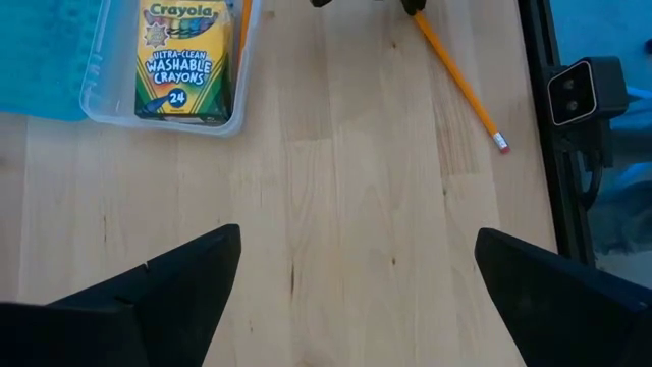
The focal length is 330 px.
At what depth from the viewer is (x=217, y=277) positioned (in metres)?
0.090

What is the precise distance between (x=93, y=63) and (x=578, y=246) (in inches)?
17.36

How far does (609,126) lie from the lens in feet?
0.829

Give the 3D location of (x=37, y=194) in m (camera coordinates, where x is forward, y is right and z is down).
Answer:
(0.293, -0.261, 0.006)

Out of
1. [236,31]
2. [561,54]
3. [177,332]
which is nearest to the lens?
[177,332]

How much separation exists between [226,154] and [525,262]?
26.0cm

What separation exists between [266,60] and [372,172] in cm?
14.4

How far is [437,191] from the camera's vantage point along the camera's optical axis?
0.947 feet

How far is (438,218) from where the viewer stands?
0.285 m

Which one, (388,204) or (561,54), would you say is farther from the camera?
(561,54)

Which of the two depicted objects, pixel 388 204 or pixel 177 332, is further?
pixel 388 204

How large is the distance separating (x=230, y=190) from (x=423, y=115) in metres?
0.185

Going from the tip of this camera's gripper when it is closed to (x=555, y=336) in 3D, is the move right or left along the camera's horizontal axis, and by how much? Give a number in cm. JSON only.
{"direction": "right", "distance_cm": 4.1}

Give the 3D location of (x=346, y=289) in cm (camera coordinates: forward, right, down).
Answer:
(27.7, 1.5, 8.5)

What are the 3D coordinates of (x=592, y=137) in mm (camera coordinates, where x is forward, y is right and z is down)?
(257, 208, -40)

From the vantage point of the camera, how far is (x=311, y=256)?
28.2cm

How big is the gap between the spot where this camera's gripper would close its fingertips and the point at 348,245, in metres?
0.176

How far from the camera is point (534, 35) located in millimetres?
306

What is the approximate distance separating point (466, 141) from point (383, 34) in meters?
0.127

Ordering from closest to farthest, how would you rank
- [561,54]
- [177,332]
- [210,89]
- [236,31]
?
[177,332] → [210,89] → [236,31] → [561,54]

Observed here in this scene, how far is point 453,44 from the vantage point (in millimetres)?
309

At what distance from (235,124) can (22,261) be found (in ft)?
0.728

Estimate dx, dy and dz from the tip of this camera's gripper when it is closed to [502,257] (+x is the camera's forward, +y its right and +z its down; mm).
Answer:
(-18, 39, 1)

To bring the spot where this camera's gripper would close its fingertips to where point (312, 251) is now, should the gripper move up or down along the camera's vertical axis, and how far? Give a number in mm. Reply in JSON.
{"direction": "down", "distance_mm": 36}

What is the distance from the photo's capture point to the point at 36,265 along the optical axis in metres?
0.283

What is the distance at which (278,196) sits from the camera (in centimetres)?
29.0
